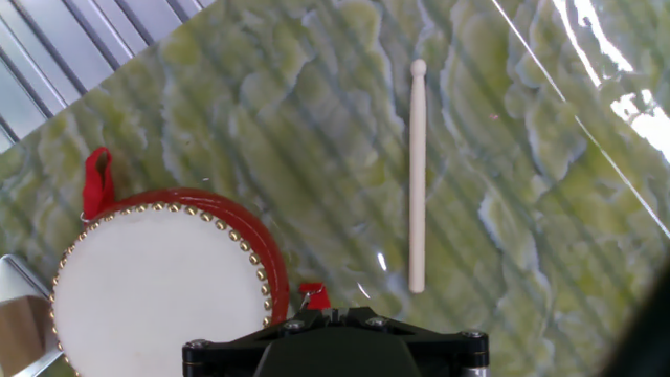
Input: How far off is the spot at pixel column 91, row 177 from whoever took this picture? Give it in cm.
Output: roughly 44.2 cm
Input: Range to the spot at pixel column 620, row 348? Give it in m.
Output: roughly 0.492 m
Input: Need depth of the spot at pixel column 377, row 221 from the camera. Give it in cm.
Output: roughly 47.1 cm
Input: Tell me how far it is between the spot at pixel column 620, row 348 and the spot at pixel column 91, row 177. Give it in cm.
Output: roughly 55.3 cm
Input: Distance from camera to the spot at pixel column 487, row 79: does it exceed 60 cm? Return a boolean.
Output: false
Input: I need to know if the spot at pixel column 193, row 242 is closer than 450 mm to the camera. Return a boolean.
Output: true
